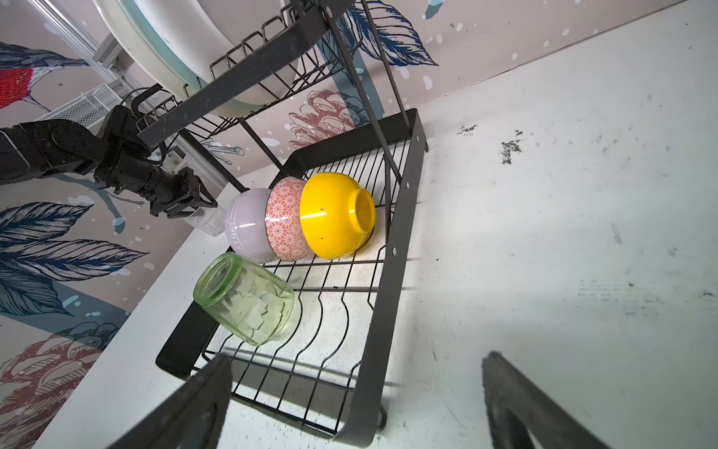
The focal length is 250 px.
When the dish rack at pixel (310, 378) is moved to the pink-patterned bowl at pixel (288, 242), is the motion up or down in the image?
up
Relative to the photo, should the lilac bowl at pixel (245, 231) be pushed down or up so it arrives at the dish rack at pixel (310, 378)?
down
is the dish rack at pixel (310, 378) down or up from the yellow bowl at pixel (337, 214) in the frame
down
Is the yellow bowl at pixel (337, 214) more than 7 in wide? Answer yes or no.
no
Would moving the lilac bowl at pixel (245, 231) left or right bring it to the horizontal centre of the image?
right
